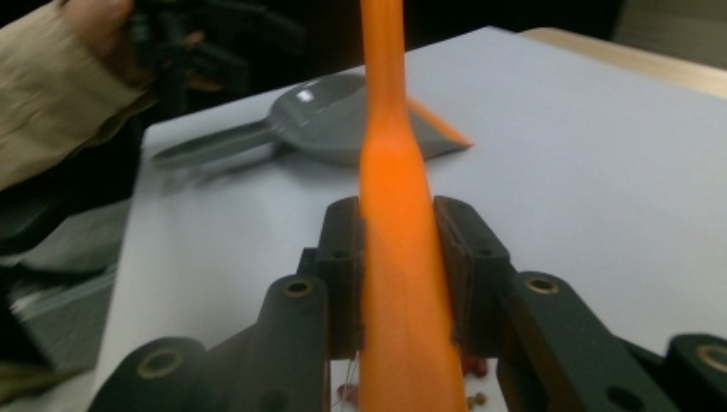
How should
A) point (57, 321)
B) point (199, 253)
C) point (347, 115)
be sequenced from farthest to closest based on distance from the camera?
point (57, 321), point (347, 115), point (199, 253)

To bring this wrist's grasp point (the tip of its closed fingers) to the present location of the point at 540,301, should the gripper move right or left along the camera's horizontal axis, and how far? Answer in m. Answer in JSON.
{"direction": "right", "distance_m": 0.021}

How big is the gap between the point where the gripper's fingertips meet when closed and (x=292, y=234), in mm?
167

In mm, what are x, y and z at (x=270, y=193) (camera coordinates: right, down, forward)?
(-78, -10, 312)

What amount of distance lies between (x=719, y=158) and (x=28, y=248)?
51.5cm

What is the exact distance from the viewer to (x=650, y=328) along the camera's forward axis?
17.5 centimetres

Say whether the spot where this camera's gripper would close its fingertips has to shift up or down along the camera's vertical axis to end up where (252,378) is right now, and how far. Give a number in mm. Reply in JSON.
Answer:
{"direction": "down", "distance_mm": 17}

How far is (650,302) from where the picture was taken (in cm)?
18.5

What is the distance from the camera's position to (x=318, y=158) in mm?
323

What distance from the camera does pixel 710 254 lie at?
0.657 feet

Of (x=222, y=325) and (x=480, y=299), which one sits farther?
(x=222, y=325)

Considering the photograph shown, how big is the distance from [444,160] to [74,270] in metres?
1.430

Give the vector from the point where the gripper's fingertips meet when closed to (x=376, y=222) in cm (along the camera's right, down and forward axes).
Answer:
(-0.6, -0.3, -3.1)

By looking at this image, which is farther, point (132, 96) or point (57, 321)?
point (57, 321)

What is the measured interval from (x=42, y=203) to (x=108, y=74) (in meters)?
0.121

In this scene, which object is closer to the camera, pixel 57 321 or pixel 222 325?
pixel 222 325

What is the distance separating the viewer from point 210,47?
0.820 feet

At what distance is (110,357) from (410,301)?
0.717 feet

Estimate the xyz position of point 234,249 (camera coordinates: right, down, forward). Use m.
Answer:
(-0.091, 0.032, 0.264)

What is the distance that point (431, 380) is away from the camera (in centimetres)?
6.5

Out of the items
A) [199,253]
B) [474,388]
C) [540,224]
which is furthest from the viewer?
[199,253]

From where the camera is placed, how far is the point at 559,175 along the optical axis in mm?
271

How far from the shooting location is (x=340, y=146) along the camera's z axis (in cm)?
29.0

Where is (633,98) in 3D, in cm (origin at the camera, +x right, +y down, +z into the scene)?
(24.6, -9.7, 33.6)

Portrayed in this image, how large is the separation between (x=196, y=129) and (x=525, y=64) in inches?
15.34

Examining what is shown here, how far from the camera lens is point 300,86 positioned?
0.405 metres

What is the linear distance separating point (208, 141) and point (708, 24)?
1522mm
